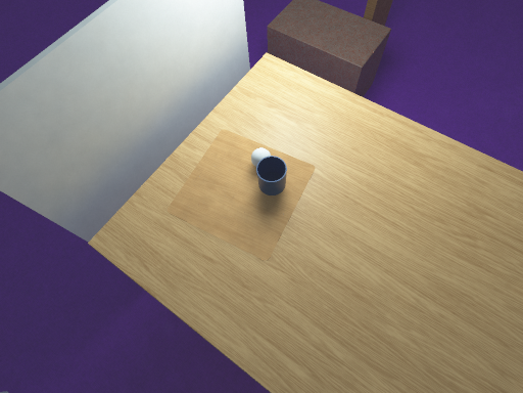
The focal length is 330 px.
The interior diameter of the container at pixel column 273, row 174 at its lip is 9 centimeters.
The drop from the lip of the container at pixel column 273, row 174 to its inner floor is 10 centimeters.
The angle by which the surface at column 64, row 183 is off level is 90 degrees.
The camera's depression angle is 64 degrees.
